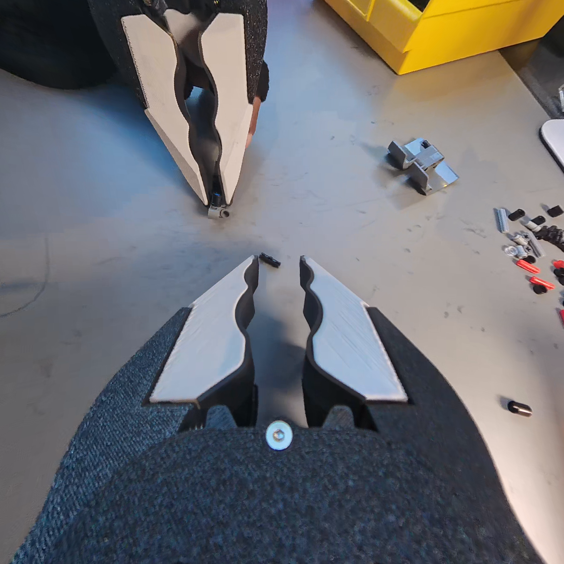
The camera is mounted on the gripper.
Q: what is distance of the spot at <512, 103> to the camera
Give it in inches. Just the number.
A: 10.7
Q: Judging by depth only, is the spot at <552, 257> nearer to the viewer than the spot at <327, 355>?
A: no
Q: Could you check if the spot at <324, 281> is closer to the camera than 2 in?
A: no
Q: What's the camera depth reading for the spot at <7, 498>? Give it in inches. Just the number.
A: 4.5
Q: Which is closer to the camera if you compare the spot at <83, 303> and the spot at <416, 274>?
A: spot at <83, 303>
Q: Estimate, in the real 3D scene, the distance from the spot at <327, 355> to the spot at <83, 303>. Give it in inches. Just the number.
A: 6.3
